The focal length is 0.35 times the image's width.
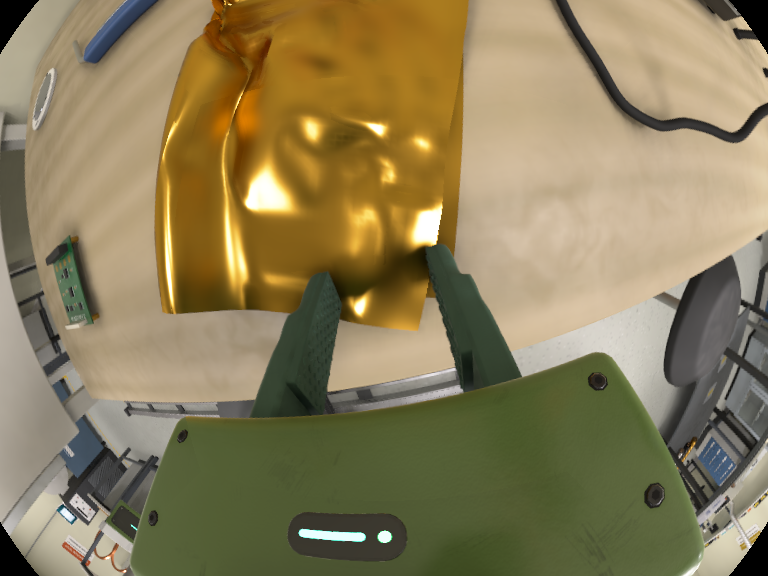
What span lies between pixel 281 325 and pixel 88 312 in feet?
0.79

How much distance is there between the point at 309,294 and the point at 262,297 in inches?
1.70

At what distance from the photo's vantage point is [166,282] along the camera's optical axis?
0.10 m

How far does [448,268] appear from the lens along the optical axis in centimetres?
10.6

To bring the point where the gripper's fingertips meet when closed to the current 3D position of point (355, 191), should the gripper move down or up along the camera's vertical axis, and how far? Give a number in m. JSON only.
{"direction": "up", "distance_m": 0.037}

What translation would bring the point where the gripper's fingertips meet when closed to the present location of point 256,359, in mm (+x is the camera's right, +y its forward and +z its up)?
(-86, 22, -60)

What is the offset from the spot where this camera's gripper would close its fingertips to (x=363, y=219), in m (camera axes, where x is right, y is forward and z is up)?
(-0.009, -0.013, 0.024)

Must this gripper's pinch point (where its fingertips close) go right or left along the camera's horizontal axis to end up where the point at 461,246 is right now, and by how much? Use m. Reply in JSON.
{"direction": "right", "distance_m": 0.042}

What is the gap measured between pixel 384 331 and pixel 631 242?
0.582ft

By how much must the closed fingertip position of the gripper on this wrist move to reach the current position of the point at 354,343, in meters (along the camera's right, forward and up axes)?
(-0.016, 0.012, -0.044)

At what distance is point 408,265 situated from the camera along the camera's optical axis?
0.14 metres

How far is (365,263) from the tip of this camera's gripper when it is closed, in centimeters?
1.0

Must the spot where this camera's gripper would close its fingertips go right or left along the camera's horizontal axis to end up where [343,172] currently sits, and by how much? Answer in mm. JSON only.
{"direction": "left", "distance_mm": 19}

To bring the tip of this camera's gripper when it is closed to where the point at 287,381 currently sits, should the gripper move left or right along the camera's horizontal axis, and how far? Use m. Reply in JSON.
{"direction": "left", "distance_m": 0.028}

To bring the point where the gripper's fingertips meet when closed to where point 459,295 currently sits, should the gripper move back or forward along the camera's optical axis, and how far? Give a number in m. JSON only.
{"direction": "back", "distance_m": 0.056}

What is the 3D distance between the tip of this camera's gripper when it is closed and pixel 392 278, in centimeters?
1.0

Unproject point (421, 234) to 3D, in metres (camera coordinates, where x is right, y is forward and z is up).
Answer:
(0.019, 0.133, 0.027)

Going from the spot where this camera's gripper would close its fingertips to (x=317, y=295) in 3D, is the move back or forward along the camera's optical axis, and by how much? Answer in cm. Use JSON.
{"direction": "back", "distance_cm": 2.9}

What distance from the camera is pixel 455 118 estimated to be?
0.12 metres

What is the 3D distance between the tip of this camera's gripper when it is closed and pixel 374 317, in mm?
27
